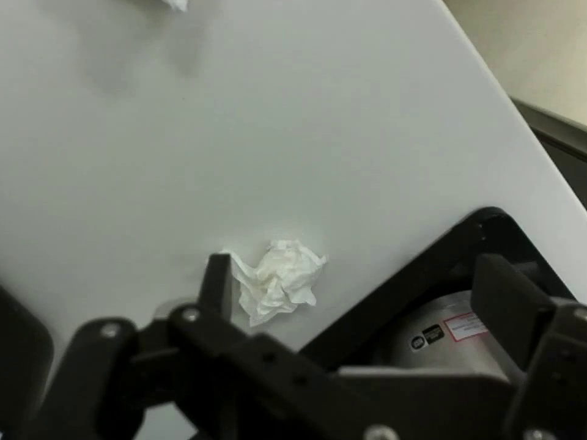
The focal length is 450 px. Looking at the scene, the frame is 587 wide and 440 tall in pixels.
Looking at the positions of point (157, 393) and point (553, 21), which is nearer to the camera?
point (157, 393)

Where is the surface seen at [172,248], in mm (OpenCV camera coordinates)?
(-84, 20, 306)

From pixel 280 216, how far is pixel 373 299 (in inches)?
4.05

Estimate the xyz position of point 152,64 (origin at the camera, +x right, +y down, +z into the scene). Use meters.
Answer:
(-0.079, -0.087, 0.247)

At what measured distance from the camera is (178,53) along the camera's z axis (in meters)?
0.247

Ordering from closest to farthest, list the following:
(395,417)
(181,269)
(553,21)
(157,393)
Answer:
(395,417), (157,393), (181,269), (553,21)

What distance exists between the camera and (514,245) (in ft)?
1.113

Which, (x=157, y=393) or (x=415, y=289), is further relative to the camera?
(x=415, y=289)

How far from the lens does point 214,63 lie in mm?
253

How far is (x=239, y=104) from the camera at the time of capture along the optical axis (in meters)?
0.267

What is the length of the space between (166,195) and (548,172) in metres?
0.267

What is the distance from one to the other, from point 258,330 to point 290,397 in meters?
0.281

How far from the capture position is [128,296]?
1.043 feet

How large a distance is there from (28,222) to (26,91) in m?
0.084

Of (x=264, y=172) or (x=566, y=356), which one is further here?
(x=264, y=172)

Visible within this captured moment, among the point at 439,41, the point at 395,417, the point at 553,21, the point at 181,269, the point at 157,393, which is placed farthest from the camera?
the point at 553,21

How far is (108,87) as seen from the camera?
24.8 cm

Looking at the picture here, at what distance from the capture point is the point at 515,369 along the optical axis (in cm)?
29.6

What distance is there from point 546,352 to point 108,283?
28.2cm

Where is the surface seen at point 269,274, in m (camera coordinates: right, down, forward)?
(-0.017, 0.036, 0.300)

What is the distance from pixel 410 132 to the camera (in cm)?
29.7

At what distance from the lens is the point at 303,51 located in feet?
0.850

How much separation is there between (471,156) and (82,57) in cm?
25.1
